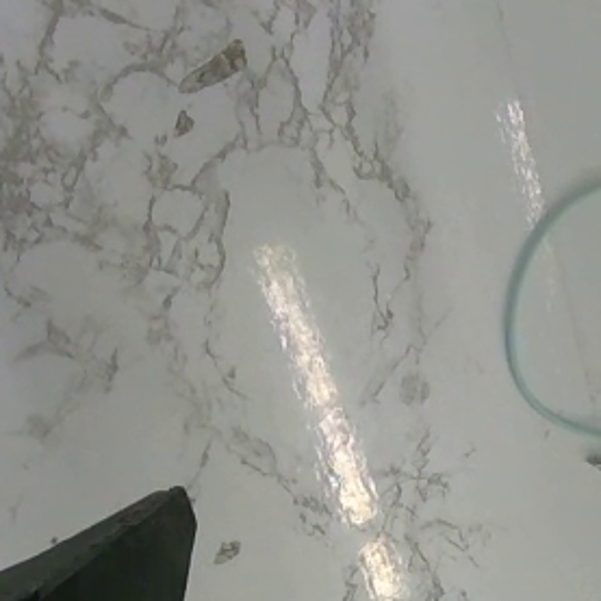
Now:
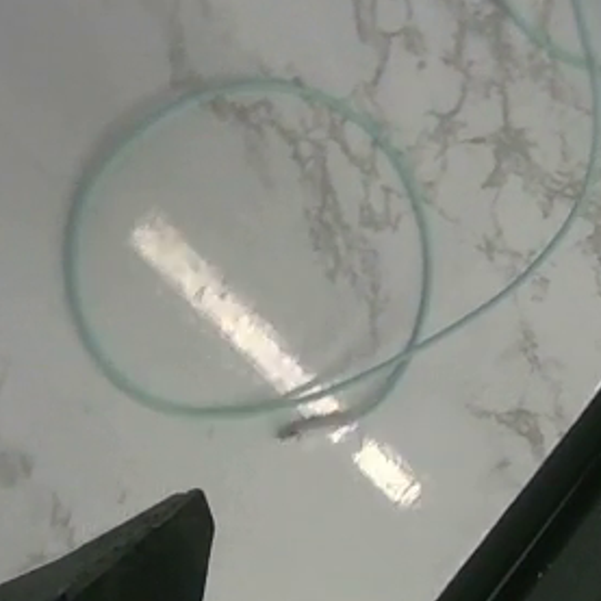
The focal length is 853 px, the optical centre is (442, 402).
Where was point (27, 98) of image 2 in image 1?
[554, 126]
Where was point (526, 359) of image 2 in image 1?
out of view
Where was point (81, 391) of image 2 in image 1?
[484, 356]
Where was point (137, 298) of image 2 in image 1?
[551, 305]
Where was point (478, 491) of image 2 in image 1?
out of view
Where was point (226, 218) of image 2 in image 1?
out of view
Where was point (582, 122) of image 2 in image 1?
out of view
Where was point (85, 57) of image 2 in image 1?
out of view
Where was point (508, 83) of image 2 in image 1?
out of view
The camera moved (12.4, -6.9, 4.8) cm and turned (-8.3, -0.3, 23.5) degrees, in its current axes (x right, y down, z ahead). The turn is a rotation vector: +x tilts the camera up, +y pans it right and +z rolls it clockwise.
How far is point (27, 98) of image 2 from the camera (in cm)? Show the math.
Same point in image 1: (554, 126)
Lens distortion: small
Without the rotation = (554, 126) rotated by (8.3, 0.3, -23.5) degrees = (413, -40)
Shift in x = 413 - 27 = 386 px
Pixels from centre = 413 - 442 = -29 px
Depth = (focal length * move right - pixels from centre * move ahead) / shift = (853 * 12.4 - (-29) * 4.8) / 386 = (10577.2 - (-139.2)) / 386 = 10716.4 / 386 = 27.8 cm
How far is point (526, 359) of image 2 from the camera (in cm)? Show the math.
Same point in image 1: out of view, so can't triangulate
Estimated depth ~ 38.5 cm
